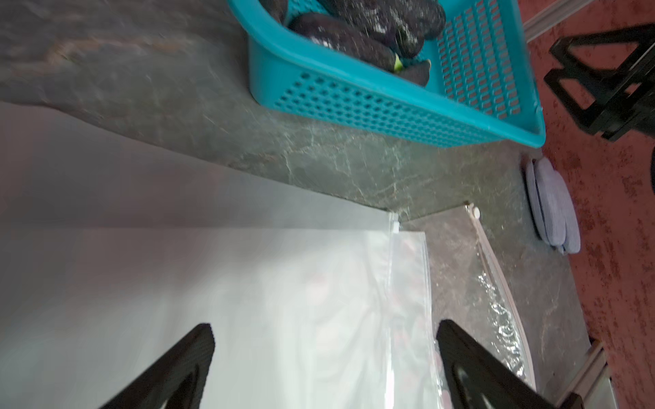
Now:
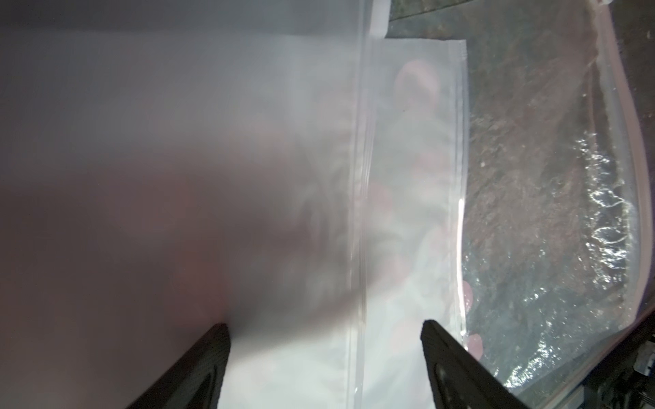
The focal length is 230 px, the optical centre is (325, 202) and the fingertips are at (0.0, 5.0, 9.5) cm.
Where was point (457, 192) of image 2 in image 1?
[428, 298]
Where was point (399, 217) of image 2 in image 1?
[403, 308]
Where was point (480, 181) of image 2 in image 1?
[437, 293]
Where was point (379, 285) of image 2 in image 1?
[395, 345]
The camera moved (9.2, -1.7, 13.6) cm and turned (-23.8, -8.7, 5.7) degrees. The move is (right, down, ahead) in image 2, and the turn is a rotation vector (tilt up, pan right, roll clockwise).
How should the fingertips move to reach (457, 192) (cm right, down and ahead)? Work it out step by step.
Match in image 1: (428, 298)
Lens distortion: small, but non-square pixels can throw off triangulation
Depth: about 13.2 cm
Right of the camera = (x - centre x) * depth / focal length = (457 - 325) * 13.2 / 230 = 7.6 cm
Down from the camera = (y - centre y) * depth / focal length = (192 - 202) * 13.2 / 230 = -0.6 cm
From the fingertips = (right, down, depth) - fingertips = (7.6, -0.6, 13.2) - (0.0, 5.0, 9.5) = (7.6, -5.6, 3.7) cm
If I closed now, would that point be between the fingertips? no
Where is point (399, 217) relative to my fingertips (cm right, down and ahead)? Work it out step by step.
Match in image 1: (403, 308)
Lens distortion: small
Without the rotation = (403, 308) rotated by (23.8, 8.7, -5.7) degrees = (441, 199)
Parallax in x = 441 - 399 = 42 px
Pixels from centre = 441 - 325 = 116 px
Depth = (focal length * move right - pixels from centre * move ahead) / parallax = (230 * 9.2 - 116 * 13.6) / 42 = (2116 - 1577.6) / 42 = 538.4 / 42 = 12.8 cm
Right of the camera = (x - centre x) * depth / focal length = (399 - 325) * 12.8 / 230 = 4.1 cm
Down from the camera = (y - centre y) * depth / focal length = (217 - 202) * 12.8 / 230 = 0.8 cm
From the fingertips = (right, down, depth) - fingertips = (4.1, 0.8, 12.8) - (0.0, 5.0, 9.5) = (4.1, -4.2, 3.3) cm
If I closed now, would that point be between the fingertips? no
